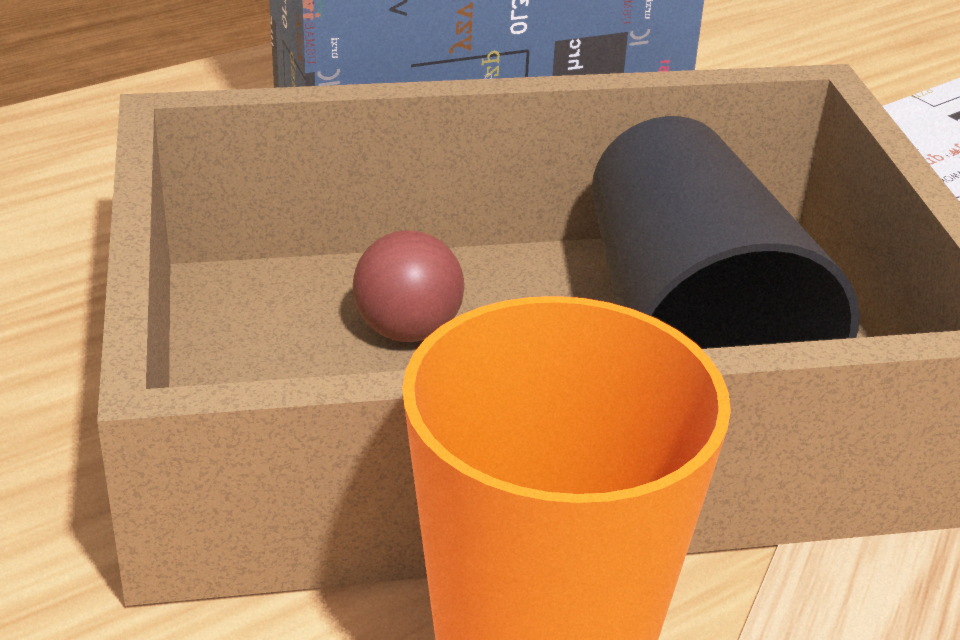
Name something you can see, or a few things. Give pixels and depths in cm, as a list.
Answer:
- ball [408,285]: 54.3 cm

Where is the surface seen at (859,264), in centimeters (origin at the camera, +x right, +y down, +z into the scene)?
(15.2, -2.2, 59.1)

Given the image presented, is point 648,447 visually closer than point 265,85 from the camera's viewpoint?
Yes

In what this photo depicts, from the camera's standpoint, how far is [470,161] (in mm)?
603

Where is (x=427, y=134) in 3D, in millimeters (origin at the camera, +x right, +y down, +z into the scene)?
(-21, -75, 593)

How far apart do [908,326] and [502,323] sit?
0.693 feet

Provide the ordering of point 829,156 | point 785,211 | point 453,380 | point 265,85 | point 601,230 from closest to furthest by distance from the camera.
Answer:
point 453,380 < point 785,211 < point 601,230 < point 829,156 < point 265,85

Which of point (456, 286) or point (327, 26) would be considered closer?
point (456, 286)

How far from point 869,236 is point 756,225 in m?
0.10

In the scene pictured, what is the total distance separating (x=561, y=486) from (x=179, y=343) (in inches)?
7.64

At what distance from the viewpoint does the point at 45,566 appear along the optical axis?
47.5 cm

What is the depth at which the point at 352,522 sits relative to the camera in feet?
1.49

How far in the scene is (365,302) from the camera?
551 mm

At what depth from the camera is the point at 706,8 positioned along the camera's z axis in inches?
33.43

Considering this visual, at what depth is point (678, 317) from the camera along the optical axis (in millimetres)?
574

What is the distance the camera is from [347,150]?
591 mm

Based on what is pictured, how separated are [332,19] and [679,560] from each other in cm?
31.8

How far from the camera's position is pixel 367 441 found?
43.7 centimetres
